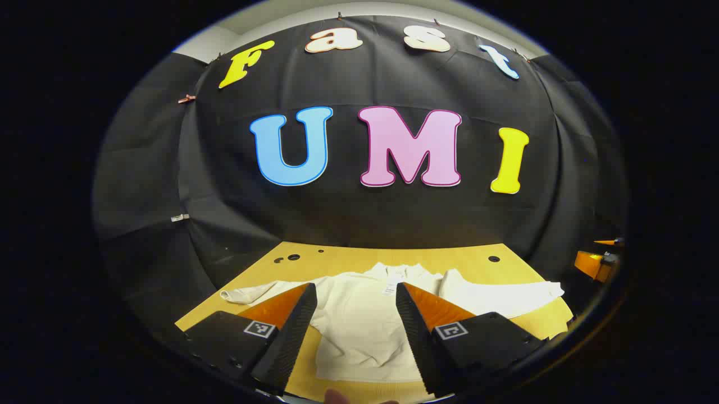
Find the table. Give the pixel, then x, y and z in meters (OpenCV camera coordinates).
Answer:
[337,261], at (-0.084, 0.247, 0.676)

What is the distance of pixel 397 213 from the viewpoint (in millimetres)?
668

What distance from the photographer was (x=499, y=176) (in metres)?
0.55

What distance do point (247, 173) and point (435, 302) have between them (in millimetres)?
793

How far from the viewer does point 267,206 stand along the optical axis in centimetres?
71.5

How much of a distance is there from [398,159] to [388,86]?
0.30 m

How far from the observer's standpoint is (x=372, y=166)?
1.954 ft

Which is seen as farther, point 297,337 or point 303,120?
point 303,120

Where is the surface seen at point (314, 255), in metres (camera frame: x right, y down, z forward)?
(-0.186, 0.237, 0.726)

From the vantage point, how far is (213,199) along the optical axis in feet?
2.24

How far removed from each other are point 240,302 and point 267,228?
45.6 cm

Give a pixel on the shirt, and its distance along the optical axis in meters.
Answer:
(359, 331), 0.332 meters

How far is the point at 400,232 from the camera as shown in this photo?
2.308ft

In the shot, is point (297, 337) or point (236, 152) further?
point (236, 152)

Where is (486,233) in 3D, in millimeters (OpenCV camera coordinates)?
(570, 139, 645)

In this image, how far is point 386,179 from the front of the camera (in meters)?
0.61

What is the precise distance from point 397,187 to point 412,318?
56.1 centimetres

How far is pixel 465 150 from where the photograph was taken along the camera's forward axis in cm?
53.2
